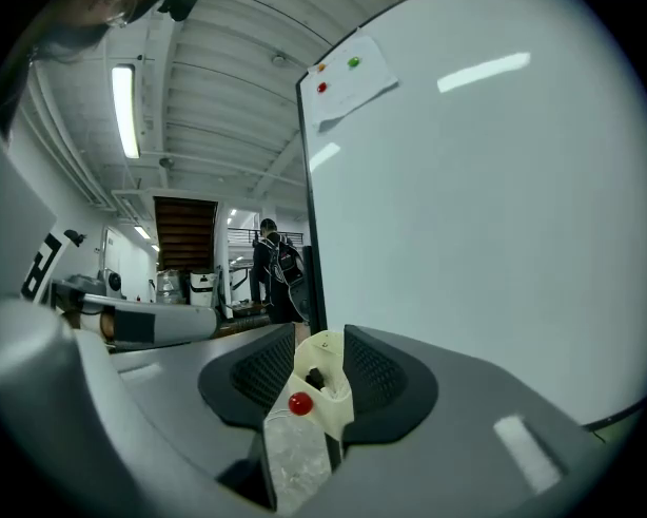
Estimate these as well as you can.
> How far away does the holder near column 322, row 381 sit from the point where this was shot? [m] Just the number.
0.19
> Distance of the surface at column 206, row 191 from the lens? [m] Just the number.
2.24
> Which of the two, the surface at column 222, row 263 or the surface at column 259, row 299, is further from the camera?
surface at column 222, row 263
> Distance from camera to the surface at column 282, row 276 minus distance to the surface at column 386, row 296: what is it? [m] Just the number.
1.12
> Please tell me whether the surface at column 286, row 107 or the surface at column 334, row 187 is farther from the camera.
surface at column 286, row 107
